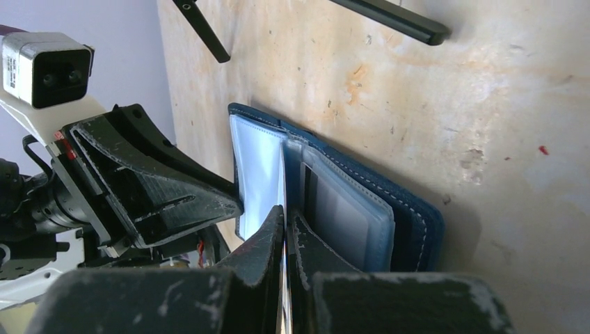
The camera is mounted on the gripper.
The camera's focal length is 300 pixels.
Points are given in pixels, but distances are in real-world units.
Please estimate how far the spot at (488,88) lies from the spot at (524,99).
0.8 centimeters

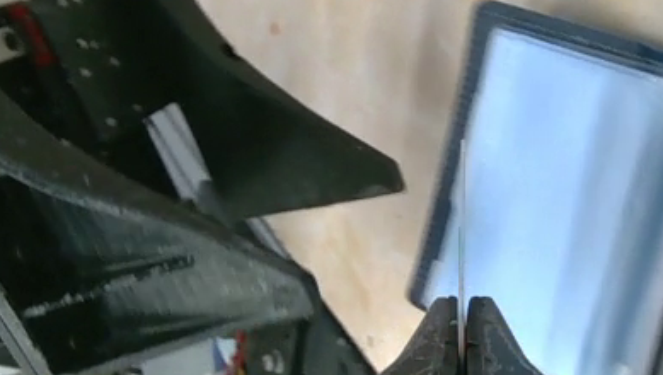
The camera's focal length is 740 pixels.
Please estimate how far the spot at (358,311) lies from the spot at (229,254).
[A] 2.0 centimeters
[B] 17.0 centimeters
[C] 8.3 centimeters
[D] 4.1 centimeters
[B] 17.0 centimeters

